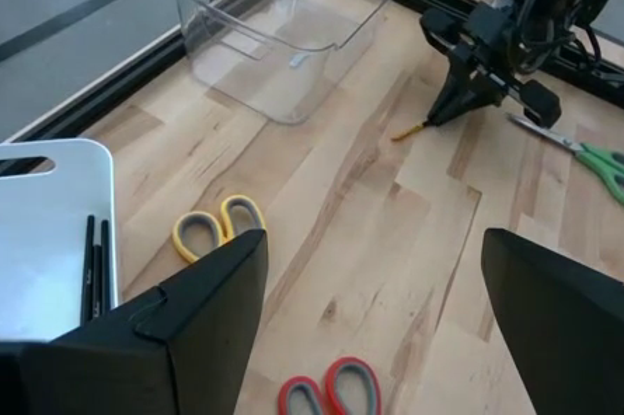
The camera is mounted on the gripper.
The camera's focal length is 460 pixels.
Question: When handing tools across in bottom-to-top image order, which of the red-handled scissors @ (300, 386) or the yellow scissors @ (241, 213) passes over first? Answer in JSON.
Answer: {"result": "the red-handled scissors"}

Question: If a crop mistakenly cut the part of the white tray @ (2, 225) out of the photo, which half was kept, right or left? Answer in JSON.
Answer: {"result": "right"}

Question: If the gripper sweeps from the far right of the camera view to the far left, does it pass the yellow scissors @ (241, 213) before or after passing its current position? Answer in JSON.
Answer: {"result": "after"}

